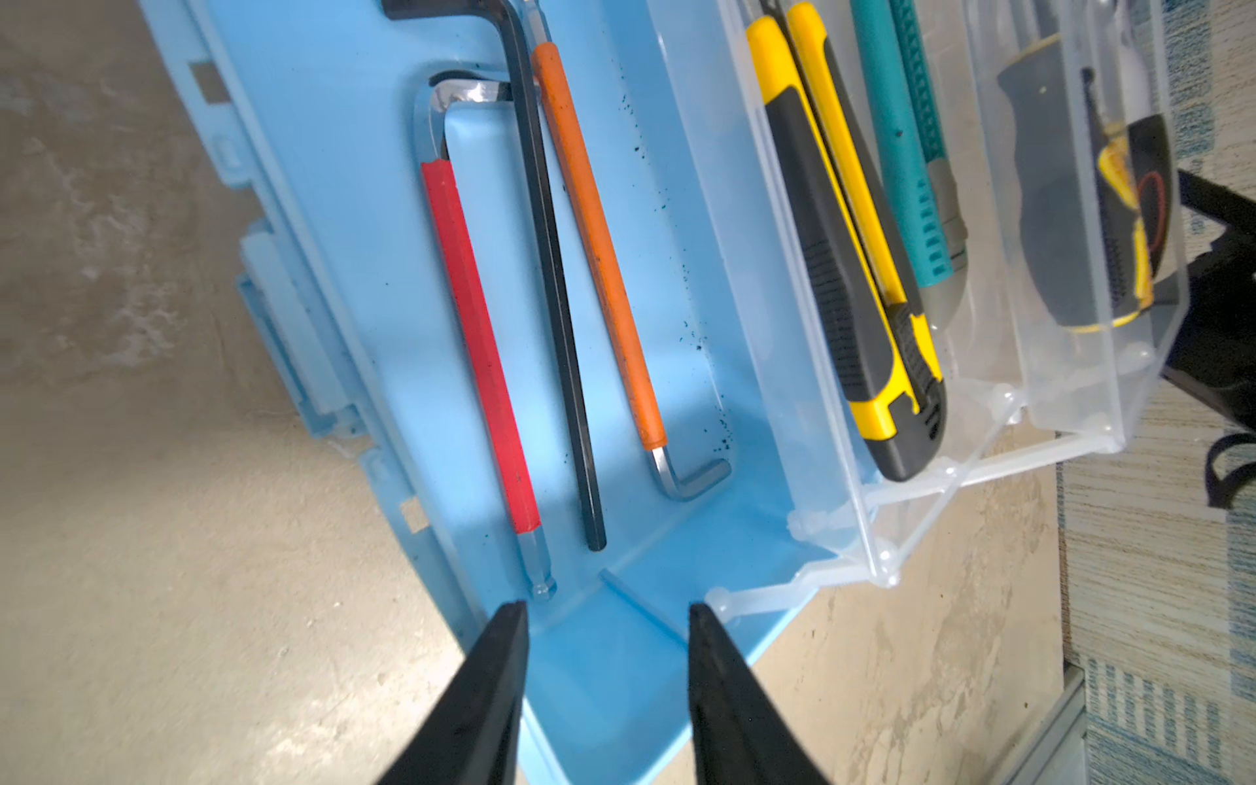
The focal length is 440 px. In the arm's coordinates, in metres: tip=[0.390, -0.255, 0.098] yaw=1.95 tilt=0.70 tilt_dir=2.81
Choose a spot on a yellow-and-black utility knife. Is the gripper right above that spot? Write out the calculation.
Yellow-and-black utility knife: pixel (865, 290)
Spot straight below the gripper: (492, 530)
Offset right in the picture ≈ 0.090 m
Offset up in the picture ≈ 0.077 m
Picture right, in the arm's axes = (cos(yaw), sin(yaw)) = (cos(1.95), sin(1.95)) = (-0.370, 0.929)
Picture up, in the arm's axes = (-sin(yaw), cos(yaw)) = (-0.929, -0.370)
Move = offset right × picture right + offset up × picture up = 0.090 × (-0.370, 0.929) + 0.077 × (-0.929, -0.370) = (-0.105, 0.055) m
Goal = tip + move = (0.390, -0.255) + (-0.105, 0.055) = (0.285, -0.200) m
Length of the move = √((-0.105)² + 0.055²) = 0.119 m
Lined up (within 0.02 m)? 0.119 ≥ 0.02, so no
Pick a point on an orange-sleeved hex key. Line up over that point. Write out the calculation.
Orange-sleeved hex key: pixel (547, 63)
Spot straight below the gripper: (492, 530)
Offset right in the picture ≈ 0.016 m
Offset up in the picture ≈ 0.166 m
Picture right, in the arm's axes = (cos(yaw), sin(yaw)) = (cos(1.95), sin(1.95)) = (-0.370, 0.929)
Picture up, in the arm's axes = (-sin(yaw), cos(yaw)) = (-0.929, -0.370)
Move = offset right × picture right + offset up × picture up = 0.016 × (-0.370, 0.929) + 0.166 × (-0.929, -0.370) = (-0.160, -0.047) m
Goal = tip + move = (0.390, -0.255) + (-0.160, -0.047) = (0.230, -0.302) m
Length of the move = √((-0.160)² + (-0.047)²) = 0.167 m
Lined up to begin with (within 0.02 m)? 0.167 ≥ 0.02, so no
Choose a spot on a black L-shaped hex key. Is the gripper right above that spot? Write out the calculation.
Black L-shaped hex key: pixel (560, 328)
Spot straight below the gripper: (492, 530)
Offset right in the picture ≈ 0.024 m
Offset up in the picture ≈ 0.072 m
Picture right, in the arm's axes = (cos(yaw), sin(yaw)) = (cos(1.95), sin(1.95)) = (-0.370, 0.929)
Picture up, in the arm's axes = (-sin(yaw), cos(yaw)) = (-0.929, -0.370)
Move = offset right × picture right + offset up × picture up = 0.024 × (-0.370, 0.929) + 0.072 × (-0.929, -0.370) = (-0.076, -0.004) m
Goal = tip + move = (0.390, -0.255) + (-0.076, -0.004) = (0.314, -0.259) m
Length of the move = √((-0.076)² + (-0.004)²) = 0.076 m
Lined up (within 0.02 m)? 0.076 ≥ 0.02, so no
